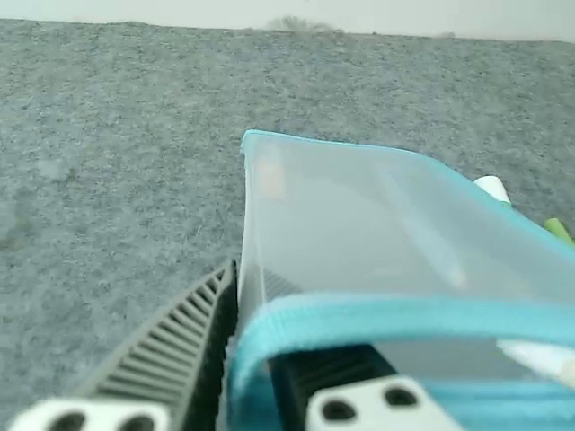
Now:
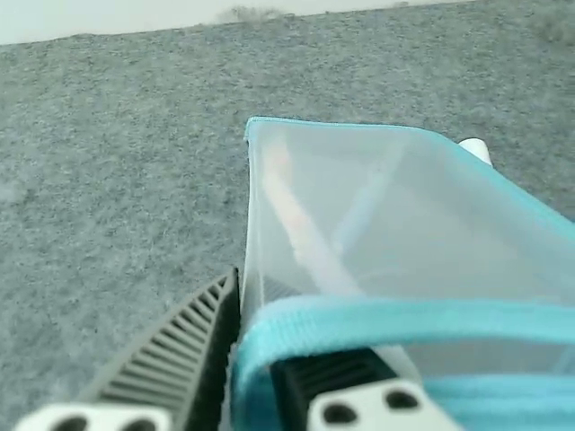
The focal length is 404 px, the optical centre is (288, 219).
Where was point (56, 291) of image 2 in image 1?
[89, 272]
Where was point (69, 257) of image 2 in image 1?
[105, 241]
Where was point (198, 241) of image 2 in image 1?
[230, 243]
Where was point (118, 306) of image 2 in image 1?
[147, 296]
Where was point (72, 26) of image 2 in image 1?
[125, 12]
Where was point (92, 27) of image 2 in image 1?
[144, 16]
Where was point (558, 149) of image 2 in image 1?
out of view
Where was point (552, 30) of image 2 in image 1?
out of view
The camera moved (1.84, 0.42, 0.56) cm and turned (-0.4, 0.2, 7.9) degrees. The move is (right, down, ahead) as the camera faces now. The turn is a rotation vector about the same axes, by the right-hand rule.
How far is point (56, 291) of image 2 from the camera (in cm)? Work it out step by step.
In image 1: (89, 272)
Lens distortion: small
Without the rotation = (89, 272) rotated by (0.4, -0.2, -7.9) degrees = (96, 296)
Disparity in x = 96 − 56 = 40 px
Pixels from centre = 96 − 288 = -192 px
Depth = (focal length × move right − pixels from centre × move ahead) ÷ disparity = (404 × 1.84 − (-192) × 0.56) ÷ 40 = (743.36 − (-107.52)) ÷ 40 = 850.88 ÷ 40 = 21.3 cm
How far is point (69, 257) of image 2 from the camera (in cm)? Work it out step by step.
In image 1: (105, 241)
Lens distortion: small
Without the rotation = (105, 241) rotated by (0.4, -0.2, -7.9) degrees = (108, 263)
Disparity in x = 108 − 69 = 39 px
Pixels from centre = 108 − 288 = -180 px
Depth = (focal length × move right − pixels from centre × move ahead) ÷ disparity = (404 × 1.84 − (-180) × 0.56) ÷ 39 = (743.36 − (-100.8)) ÷ 39 = 844.16 ÷ 39 = 21.6 cm
